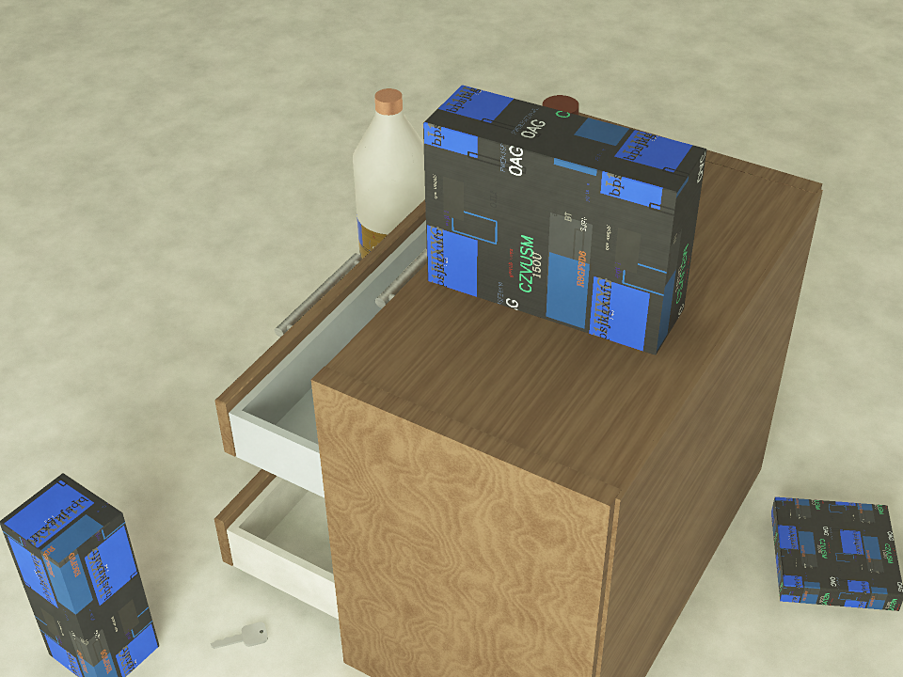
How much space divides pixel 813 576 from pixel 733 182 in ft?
1.31

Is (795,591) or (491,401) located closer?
(491,401)

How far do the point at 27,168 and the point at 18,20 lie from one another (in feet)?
1.56

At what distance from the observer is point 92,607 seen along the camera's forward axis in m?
1.11

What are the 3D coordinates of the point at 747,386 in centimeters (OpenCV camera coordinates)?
(26.6, 4.4, 114.4)

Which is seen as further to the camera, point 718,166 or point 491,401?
point 718,166

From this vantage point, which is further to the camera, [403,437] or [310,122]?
[310,122]

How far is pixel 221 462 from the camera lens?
1.40 metres

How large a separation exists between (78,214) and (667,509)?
105.5 centimetres

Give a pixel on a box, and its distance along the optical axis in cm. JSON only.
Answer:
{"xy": [81, 579], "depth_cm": 108.3}

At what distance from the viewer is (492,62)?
6.752 ft

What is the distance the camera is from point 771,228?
1.10 metres

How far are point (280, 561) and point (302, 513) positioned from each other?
0.11m

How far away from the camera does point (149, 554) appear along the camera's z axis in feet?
4.29

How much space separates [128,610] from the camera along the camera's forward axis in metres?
1.16

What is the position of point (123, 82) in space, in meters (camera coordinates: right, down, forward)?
(-0.522, -0.408, 2.024)

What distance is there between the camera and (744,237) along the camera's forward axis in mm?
1090

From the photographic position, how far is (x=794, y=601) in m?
1.25
